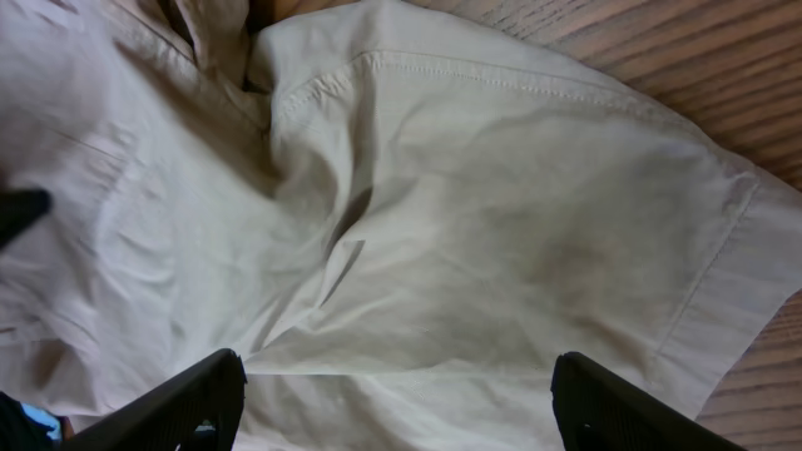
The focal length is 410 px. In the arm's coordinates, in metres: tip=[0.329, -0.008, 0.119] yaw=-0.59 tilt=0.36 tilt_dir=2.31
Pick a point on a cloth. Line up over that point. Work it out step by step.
Cloth: at (416, 218)
Going straight down, the gripper lands at: (470, 238)
Offset right in the picture ≈ -0.024 m
Offset up in the picture ≈ 0.007 m
Picture right, in the arm's axes = (cos(yaw), sin(yaw)) = (cos(-0.59), sin(-0.59)) = (0.831, -0.556)
Picture up, in the arm's axes = (-sin(yaw), cos(yaw)) = (0.556, 0.831)
Move = offset right · picture right + offset up · picture up = -0.024 · (0.831, -0.556) + 0.007 · (0.556, 0.831) = (-0.016, 0.019) m
Target = tip + move = (0.329, -0.008) + (-0.016, 0.019) = (0.313, 0.011) m
Length of the move = √((-0.016)² + 0.019²) = 0.025 m
Lined up already (within 0.02 m)? 0.025 ≥ 0.02, so no
